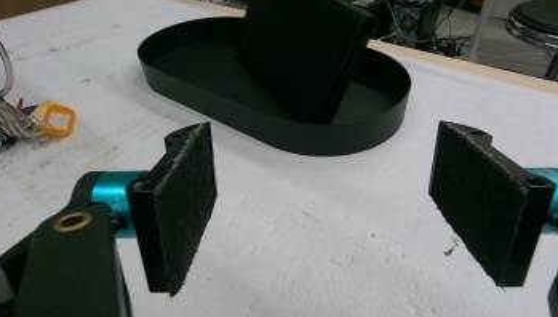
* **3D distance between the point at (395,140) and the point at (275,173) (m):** 0.104
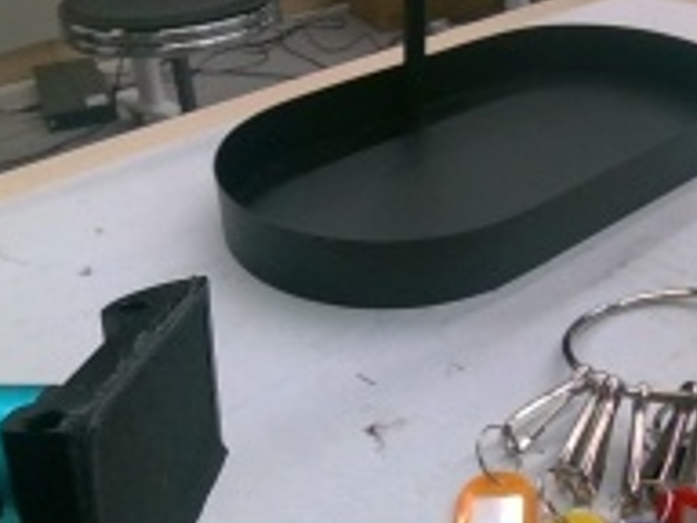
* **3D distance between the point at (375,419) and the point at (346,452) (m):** 0.016
